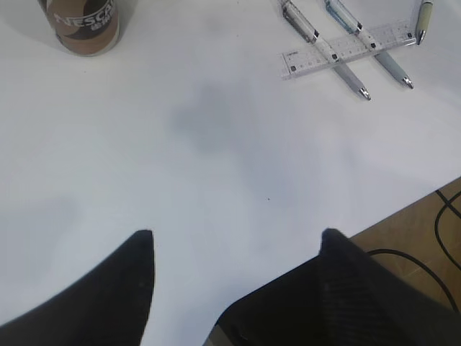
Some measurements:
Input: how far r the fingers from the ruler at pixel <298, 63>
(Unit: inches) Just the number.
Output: 11.7
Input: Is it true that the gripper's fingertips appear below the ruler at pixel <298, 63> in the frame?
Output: yes
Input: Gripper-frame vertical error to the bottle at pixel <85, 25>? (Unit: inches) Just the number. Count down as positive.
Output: -2.8
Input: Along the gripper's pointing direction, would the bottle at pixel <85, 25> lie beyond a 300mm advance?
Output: no
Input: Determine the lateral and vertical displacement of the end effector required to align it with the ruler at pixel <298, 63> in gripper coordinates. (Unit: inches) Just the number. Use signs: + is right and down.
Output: 2.7, -1.4
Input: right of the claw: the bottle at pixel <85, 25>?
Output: no
